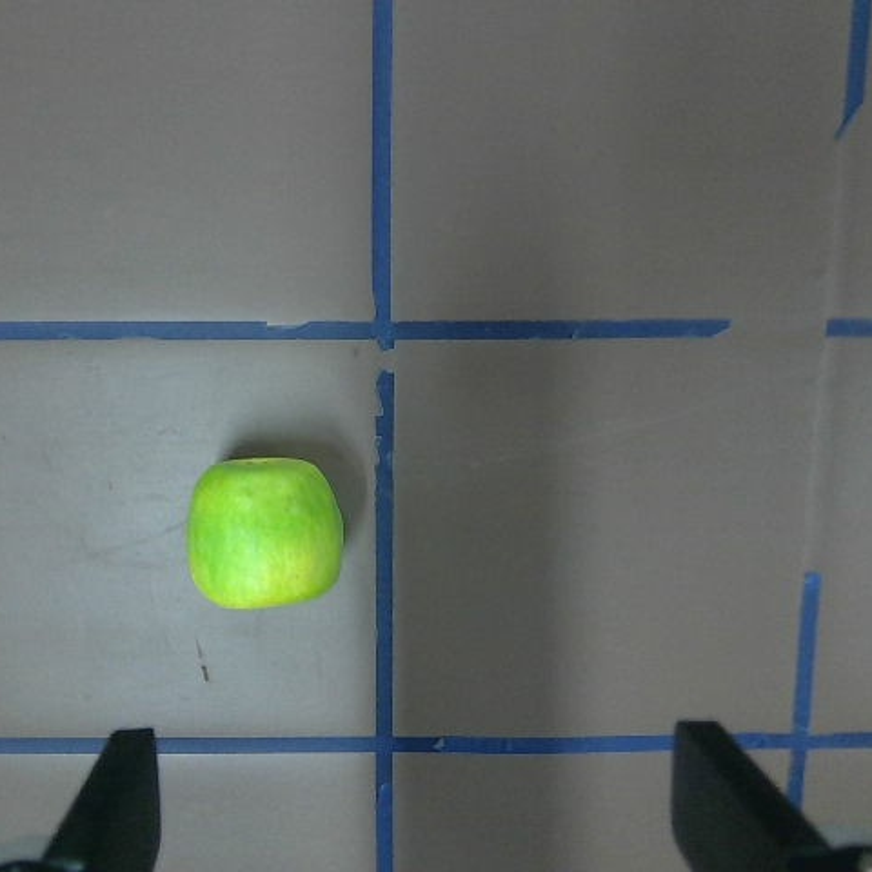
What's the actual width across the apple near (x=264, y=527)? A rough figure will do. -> 76 mm
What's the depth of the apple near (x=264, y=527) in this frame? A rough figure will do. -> 402 mm
